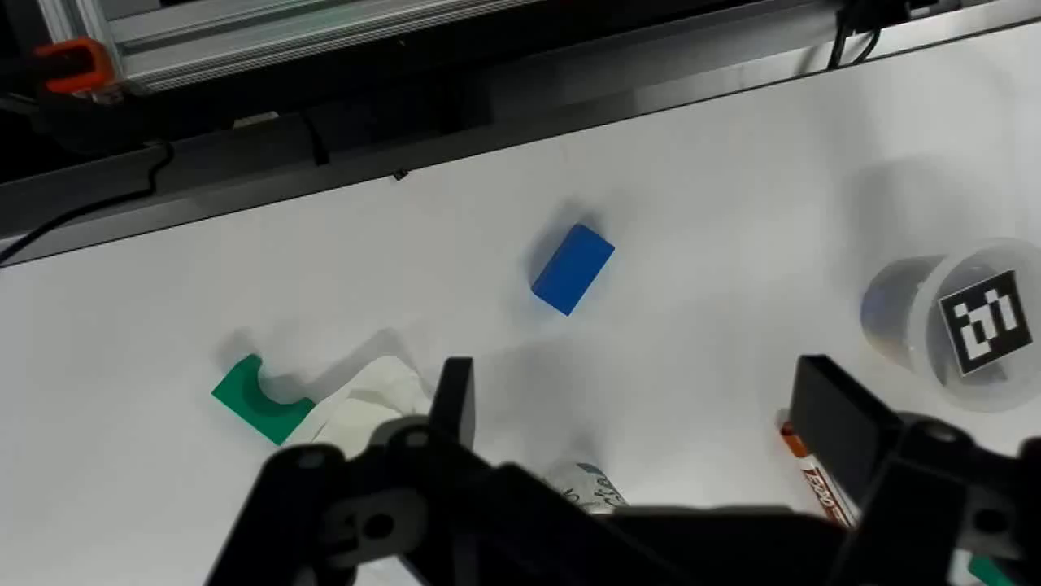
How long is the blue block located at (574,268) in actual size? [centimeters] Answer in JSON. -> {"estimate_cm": 6.2}
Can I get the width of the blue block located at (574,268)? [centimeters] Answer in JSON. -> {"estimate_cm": 3.6}
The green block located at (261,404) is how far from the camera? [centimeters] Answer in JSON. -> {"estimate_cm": 43.5}
